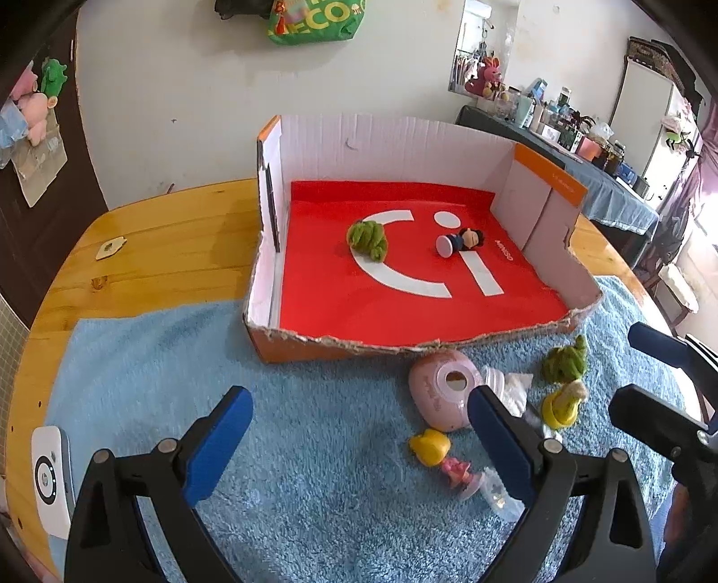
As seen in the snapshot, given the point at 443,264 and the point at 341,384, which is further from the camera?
the point at 443,264

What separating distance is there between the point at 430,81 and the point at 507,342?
4.124ft

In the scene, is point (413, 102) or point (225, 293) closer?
point (225, 293)

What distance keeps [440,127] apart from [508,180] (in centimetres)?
11.4

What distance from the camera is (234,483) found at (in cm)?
12.3

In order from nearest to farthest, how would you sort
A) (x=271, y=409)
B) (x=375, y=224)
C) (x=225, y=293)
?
(x=271, y=409) → (x=225, y=293) → (x=375, y=224)

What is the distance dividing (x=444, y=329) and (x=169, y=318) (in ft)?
0.706

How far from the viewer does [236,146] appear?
3.179 ft

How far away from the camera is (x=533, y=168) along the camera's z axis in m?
0.232

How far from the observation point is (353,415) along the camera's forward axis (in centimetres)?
15.8

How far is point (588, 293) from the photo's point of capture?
7.28 inches

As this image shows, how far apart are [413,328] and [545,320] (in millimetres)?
125

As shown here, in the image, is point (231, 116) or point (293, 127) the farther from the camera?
point (231, 116)

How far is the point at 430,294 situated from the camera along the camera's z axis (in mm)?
216

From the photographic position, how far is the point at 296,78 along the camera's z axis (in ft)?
2.599

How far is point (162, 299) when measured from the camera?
204mm

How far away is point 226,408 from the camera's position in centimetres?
8.8

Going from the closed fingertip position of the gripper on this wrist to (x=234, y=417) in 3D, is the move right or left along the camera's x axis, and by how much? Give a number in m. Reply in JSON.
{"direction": "left", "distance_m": 0.047}

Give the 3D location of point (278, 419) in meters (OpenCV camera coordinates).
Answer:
(-0.049, 0.065, 0.151)

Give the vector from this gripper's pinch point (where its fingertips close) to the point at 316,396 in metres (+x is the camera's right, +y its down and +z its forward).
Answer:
(-0.027, 0.018, 0.033)

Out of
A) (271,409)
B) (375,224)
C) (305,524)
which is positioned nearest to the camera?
(305,524)

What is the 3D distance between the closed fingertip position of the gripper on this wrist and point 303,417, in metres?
0.050

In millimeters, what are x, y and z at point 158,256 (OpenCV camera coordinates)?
(-223, -60, 241)

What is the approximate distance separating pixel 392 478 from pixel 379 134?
0.304m

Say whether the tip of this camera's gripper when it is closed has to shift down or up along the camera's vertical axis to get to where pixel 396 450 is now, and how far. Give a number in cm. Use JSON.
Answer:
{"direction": "down", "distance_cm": 4.7}

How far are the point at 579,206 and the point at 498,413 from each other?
0.227m

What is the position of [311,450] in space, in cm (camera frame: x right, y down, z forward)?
(-2.8, 8.0, 14.2)
